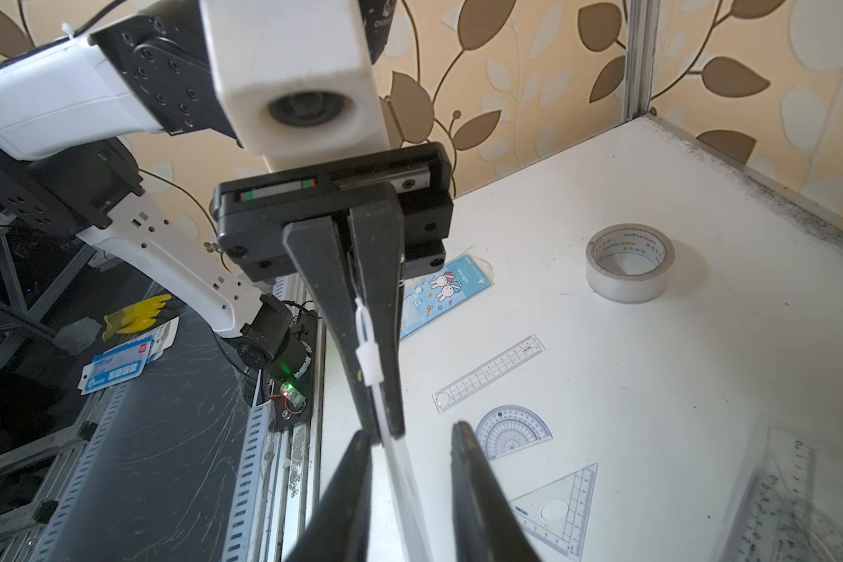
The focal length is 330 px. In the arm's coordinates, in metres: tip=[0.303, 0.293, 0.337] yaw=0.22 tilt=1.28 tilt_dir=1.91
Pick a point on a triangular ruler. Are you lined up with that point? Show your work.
Triangular ruler: at (552, 511)
Going straight down, the gripper lands: below the picture
Offset right in the picture ~ 0.035 m
Offset up in the picture ~ 0.040 m
Picture right, in the arm's axes = (cos(yaw), sin(yaw)) = (cos(0.22), sin(0.22)) = (0.976, 0.218)
Picture up, in the arm's axes = (-sin(yaw), cos(yaw)) = (-0.218, 0.976)
Move = offset right * picture right + offset up * picture up = 0.035 * (0.976, 0.218) + 0.040 * (-0.218, 0.976) = (0.025, 0.047) m
Target = tip + move = (0.303, 0.293) + (0.025, 0.047) = (0.328, 0.340) m
Distance to move = sqrt(0.025**2 + 0.047**2) = 0.053 m
Lined up (within 0.02 m)? 0.053 >= 0.02, so no
